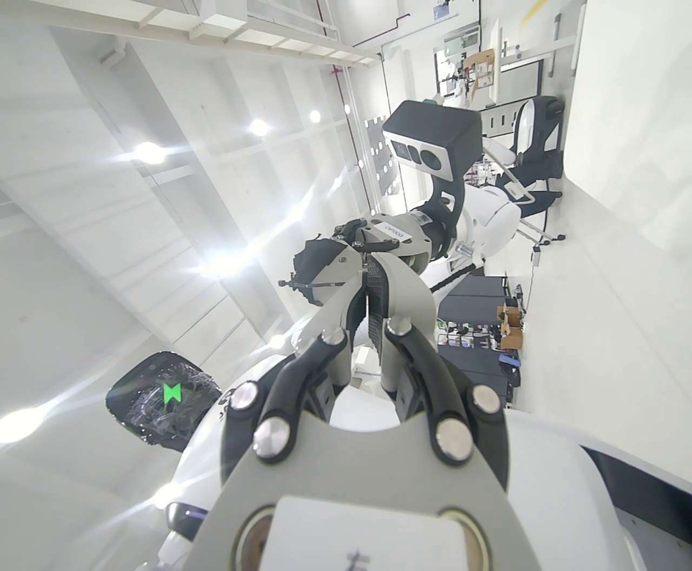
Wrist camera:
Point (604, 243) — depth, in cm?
Somewhere near 169.1 centimeters.
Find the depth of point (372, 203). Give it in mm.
It's about 7718 millimeters away.
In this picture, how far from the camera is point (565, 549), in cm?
It's 22.9 centimeters away.
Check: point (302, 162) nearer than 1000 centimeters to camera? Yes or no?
Yes.
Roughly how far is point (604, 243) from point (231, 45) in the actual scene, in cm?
Estimated: 622.1 centimeters.
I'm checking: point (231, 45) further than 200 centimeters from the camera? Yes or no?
Yes.
